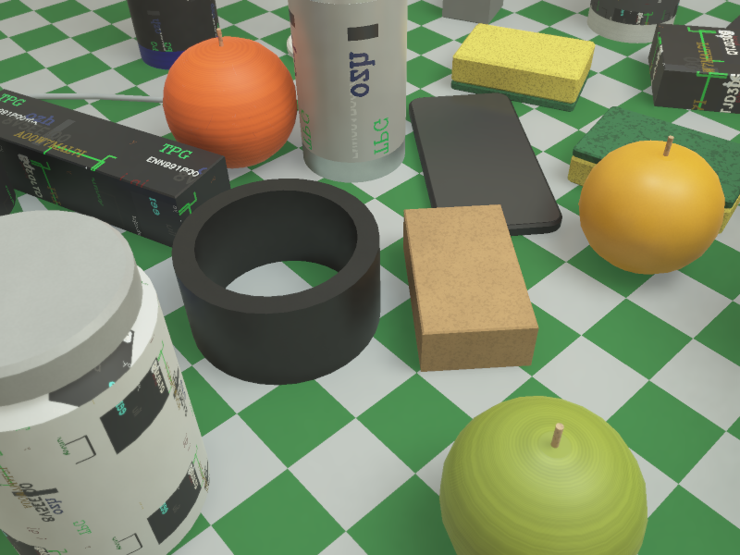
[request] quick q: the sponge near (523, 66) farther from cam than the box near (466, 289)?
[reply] yes
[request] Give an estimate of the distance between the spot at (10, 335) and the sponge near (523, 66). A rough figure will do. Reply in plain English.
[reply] As the crow flies, the spot at (10, 335) to the sponge near (523, 66) is 40cm.
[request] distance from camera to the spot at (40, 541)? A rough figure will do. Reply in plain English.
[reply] The distance from the camera to the spot at (40, 541) is 24cm.
